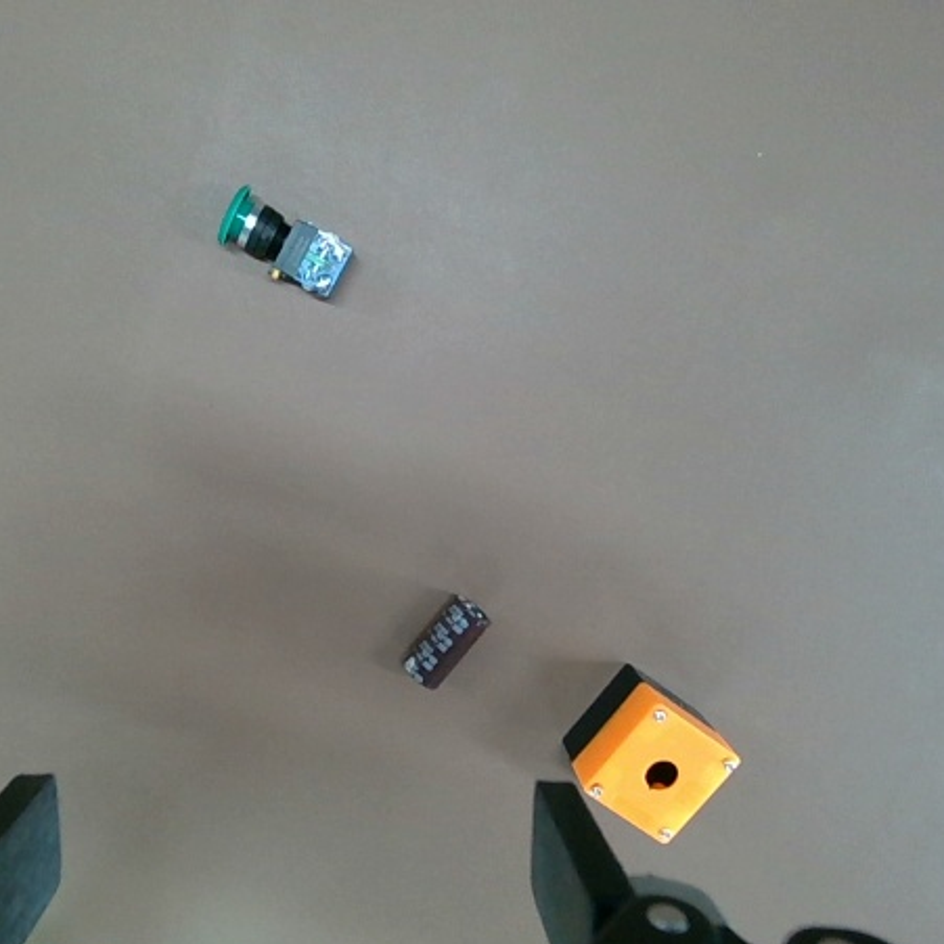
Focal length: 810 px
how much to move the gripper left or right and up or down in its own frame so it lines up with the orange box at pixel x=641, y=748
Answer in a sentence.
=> Aligning the claw with the orange box at pixel x=641, y=748 in gripper coordinates takes 19.6 centimeters to the right and 13.6 centimeters down.
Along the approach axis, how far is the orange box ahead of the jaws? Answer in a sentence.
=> In the gripper's forward direction, the gap from the tips to the orange box measures 33.8 centimeters.
